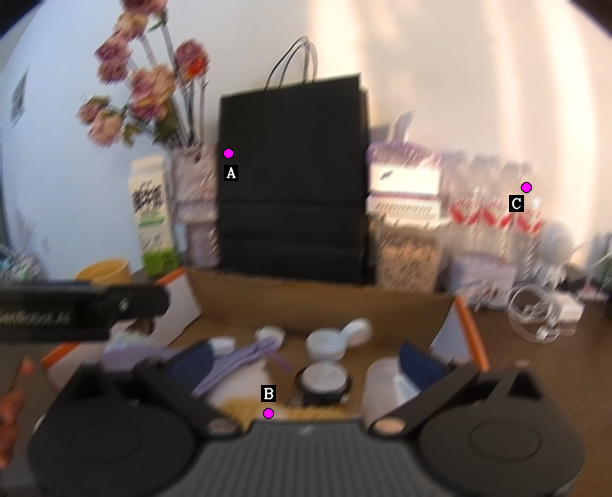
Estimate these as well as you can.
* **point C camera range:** 14.6 inches
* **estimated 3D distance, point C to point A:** 20.8 inches
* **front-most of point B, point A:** point B
